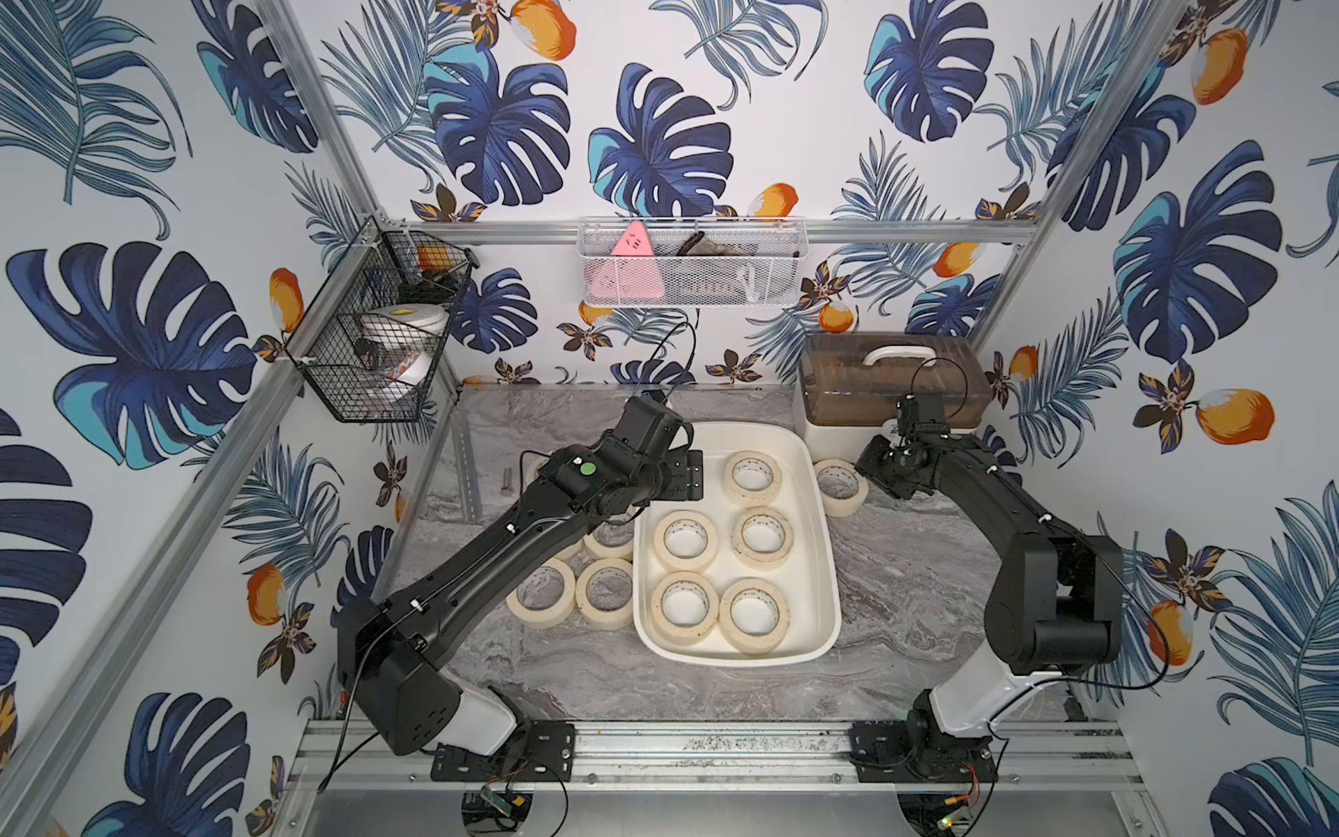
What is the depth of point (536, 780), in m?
0.733
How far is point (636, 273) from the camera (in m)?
0.893
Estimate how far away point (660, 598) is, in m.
0.872
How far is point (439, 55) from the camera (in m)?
0.751
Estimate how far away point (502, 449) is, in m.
1.124
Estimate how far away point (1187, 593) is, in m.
0.675
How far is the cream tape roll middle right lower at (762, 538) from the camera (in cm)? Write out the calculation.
True size ≈ 12.0 cm
Opposite edges: (740, 560), (785, 515)
Apparent size = √((785 − 740)² + (560 − 515)²) = 64 px
Focal length ≈ 520 px
Depth = focal length × true size ÷ apparent size = 520 × 12.0 ÷ 64 = 97.5 cm
